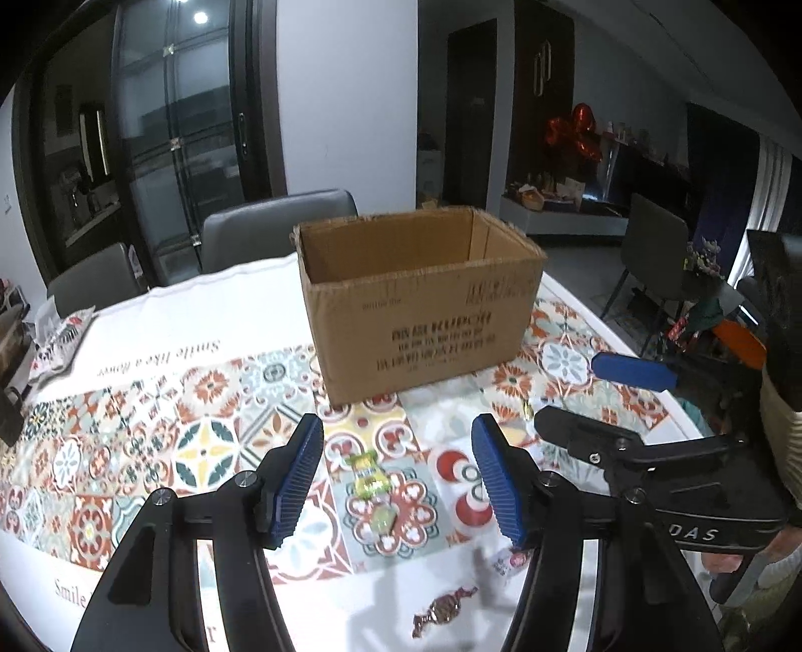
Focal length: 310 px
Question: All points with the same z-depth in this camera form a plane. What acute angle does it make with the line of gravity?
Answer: around 39 deg

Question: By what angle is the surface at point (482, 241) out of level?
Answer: around 89 deg

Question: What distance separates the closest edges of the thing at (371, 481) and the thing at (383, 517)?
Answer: around 0.010 m

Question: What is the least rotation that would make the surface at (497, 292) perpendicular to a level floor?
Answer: around 2 deg

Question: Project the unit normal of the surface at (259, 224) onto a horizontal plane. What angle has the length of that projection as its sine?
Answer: around 60 deg

